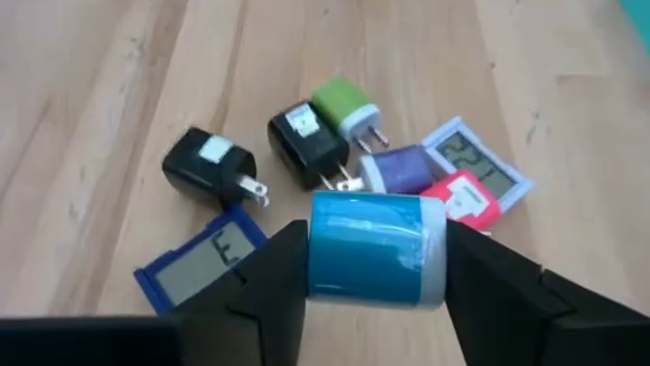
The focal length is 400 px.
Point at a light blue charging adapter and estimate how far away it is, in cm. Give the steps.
Location: (374, 249)
Edges: (374, 305), (382, 194)
Span in the image = √((382 - 374)² + (305 - 194)²) = 111 px
True span ≈ 2.7 cm
Distance from the camera = focal length × true span / span in the image = 400 × 2.7 / 111 = 9.7 cm
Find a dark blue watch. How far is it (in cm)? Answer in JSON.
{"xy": [202, 253], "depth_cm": 20.3}
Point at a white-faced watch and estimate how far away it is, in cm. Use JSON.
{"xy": [469, 155], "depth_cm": 23.9}
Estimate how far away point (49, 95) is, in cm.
26.1
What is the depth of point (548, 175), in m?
0.25
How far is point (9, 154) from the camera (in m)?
0.24
